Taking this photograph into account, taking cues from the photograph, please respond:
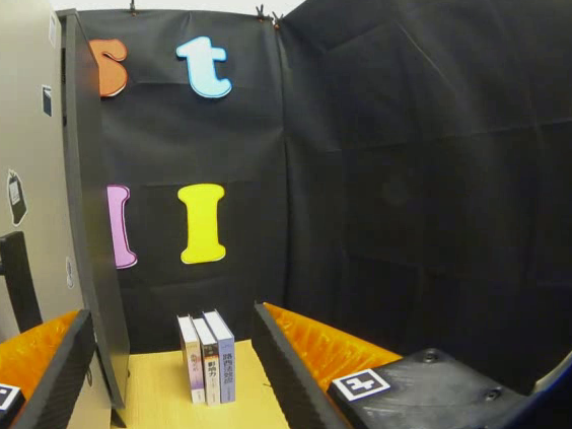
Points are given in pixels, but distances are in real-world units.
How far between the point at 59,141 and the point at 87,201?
0.408 ft

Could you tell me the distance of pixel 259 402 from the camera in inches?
25.32

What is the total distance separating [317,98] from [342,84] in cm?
15.2

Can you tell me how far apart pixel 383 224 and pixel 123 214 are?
0.808m

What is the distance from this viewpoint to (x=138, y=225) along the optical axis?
3.206 ft

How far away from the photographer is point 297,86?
1.168 metres

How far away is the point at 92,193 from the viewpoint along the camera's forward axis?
0.474 m

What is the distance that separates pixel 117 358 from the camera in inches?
19.96

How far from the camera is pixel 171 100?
0.990 meters

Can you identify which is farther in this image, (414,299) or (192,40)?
(192,40)

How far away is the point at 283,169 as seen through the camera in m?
1.224

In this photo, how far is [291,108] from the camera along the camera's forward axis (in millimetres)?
1199

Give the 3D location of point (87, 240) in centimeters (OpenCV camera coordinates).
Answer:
(-28.2, 5.3, 40.5)

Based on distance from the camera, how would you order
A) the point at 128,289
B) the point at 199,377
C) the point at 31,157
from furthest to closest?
the point at 128,289
the point at 199,377
the point at 31,157

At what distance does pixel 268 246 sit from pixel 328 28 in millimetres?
911

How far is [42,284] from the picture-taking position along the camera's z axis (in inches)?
9.28

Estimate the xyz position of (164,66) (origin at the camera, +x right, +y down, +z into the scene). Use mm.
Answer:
(-399, -593, 966)

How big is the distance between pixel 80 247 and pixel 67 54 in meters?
0.344

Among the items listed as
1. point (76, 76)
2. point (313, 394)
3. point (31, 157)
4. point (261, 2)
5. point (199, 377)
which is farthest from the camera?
point (261, 2)

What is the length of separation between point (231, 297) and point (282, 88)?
93.4 cm

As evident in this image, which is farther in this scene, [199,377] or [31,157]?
[199,377]

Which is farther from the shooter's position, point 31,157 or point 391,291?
point 391,291

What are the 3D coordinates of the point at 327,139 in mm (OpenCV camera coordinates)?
(152, -283, 1099)
